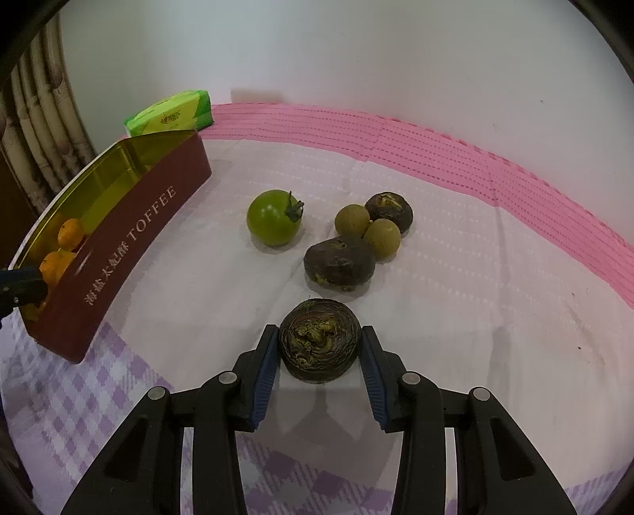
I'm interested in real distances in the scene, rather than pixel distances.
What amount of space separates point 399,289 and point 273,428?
109 millimetres

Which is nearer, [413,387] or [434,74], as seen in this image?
[413,387]

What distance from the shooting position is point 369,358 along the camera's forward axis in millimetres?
92

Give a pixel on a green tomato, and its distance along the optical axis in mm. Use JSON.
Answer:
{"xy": [274, 218], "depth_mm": 146}

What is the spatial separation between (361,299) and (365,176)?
12.6cm

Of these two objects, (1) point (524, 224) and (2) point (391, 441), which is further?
(1) point (524, 224)

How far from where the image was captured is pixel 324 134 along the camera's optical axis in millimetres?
267

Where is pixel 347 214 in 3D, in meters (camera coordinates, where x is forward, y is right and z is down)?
(0.156, 0.019, -0.035)

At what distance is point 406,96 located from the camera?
268 millimetres

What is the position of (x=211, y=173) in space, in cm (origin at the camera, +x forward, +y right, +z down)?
(22.5, -11.1, -10.0)

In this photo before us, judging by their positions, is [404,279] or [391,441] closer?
[391,441]

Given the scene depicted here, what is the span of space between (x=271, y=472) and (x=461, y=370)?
4.61 inches

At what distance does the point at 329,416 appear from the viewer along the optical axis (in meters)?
0.106

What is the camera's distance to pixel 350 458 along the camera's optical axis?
0.092 metres

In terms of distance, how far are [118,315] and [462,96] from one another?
0.450 meters

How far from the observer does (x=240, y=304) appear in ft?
0.465

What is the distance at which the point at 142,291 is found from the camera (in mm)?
145

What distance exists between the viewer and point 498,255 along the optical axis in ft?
0.527

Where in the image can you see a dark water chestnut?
(320, 343)
